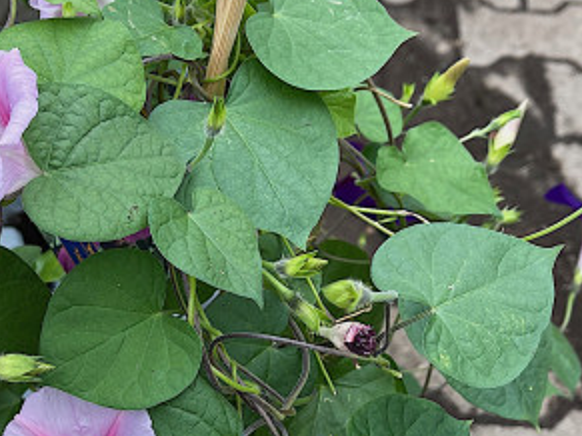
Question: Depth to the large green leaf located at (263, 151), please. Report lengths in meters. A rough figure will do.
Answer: Maybe 0.68 meters.

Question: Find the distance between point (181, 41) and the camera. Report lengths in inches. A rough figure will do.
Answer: The depth is 27 inches.

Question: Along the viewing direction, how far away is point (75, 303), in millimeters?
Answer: Looks like 682 millimeters.

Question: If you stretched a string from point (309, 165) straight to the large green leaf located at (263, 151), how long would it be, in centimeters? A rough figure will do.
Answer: 2 centimeters

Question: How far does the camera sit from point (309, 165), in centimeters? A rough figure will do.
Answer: 69 centimeters or so.

